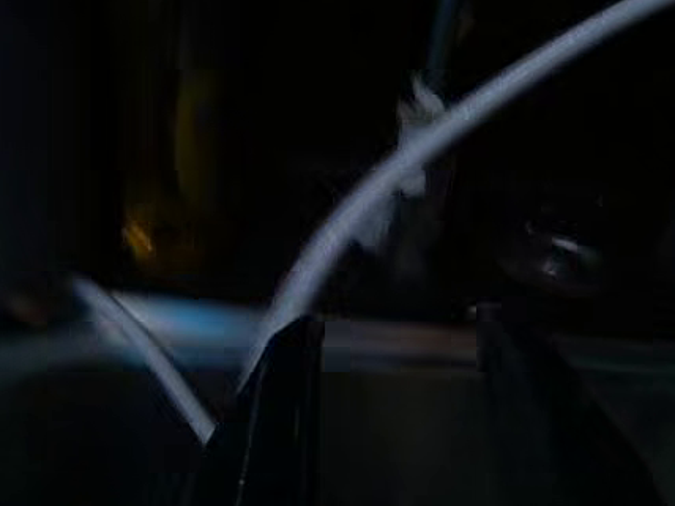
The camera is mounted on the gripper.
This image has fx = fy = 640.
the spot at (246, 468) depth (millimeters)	71
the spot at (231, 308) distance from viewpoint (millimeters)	375
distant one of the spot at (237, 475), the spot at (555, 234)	spot at (555, 234)
